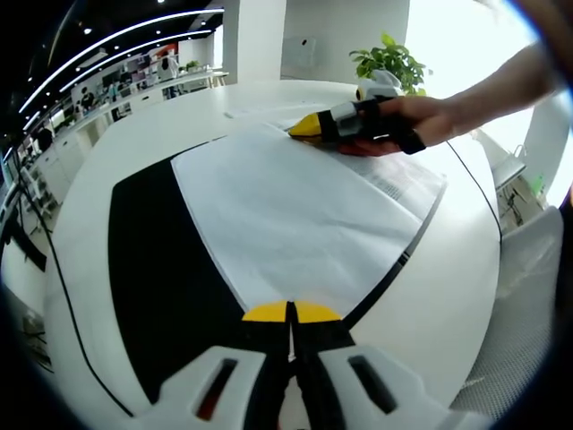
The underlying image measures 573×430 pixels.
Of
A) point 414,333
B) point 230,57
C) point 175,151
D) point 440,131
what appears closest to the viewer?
point 414,333

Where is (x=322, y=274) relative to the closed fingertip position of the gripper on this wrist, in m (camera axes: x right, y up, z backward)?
(0.022, 0.013, -0.023)

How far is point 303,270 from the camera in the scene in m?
0.140

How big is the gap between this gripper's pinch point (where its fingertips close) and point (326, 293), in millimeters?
27

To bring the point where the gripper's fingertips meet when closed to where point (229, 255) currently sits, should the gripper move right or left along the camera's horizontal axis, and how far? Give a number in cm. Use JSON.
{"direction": "left", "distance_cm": 5.2}

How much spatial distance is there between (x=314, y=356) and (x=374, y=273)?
104 millimetres

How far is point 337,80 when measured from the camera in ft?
7.491

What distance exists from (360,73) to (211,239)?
0.955m

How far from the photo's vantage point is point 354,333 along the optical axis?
0.358 feet

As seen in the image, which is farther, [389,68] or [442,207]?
[389,68]

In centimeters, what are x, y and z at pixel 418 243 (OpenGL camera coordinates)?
(13.9, -3.1, -16.7)

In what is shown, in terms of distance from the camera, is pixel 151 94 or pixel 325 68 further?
pixel 325 68

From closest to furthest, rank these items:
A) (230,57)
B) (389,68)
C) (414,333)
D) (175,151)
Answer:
(414,333)
(175,151)
(389,68)
(230,57)

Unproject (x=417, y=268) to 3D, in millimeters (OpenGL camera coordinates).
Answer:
(124, -52, -146)

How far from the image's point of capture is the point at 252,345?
2.48 inches

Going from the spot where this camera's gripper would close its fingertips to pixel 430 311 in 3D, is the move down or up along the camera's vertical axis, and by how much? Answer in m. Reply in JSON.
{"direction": "down", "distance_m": 0.027}

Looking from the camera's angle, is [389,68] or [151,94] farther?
[151,94]

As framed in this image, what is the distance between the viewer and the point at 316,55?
2238mm

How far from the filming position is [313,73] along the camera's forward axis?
248.5 cm

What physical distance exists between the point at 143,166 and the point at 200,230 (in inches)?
7.92

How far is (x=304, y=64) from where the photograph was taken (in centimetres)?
248.5

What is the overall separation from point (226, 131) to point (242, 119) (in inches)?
2.77

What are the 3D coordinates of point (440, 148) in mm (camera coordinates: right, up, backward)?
(455, 201, -407)

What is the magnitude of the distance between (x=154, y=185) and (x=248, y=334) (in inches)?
8.99

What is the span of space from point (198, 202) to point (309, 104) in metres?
0.463

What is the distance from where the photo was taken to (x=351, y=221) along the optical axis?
175 mm

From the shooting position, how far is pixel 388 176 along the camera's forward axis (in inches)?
9.02
